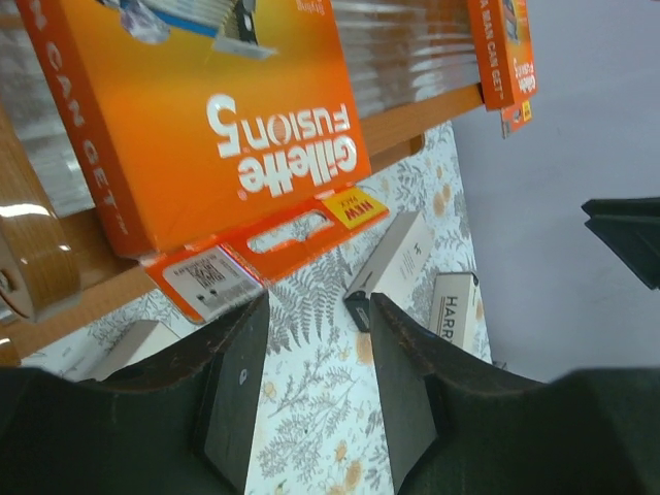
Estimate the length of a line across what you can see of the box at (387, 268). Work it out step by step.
Real span ~ 6.6 cm
Opposite edges: (370, 257), (413, 287)
Span in the image = sqrt((413 - 370)**2 + (287 - 257)**2) = 52 px
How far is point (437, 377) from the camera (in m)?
0.072
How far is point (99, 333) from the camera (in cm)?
25.4
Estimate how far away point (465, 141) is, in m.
0.734
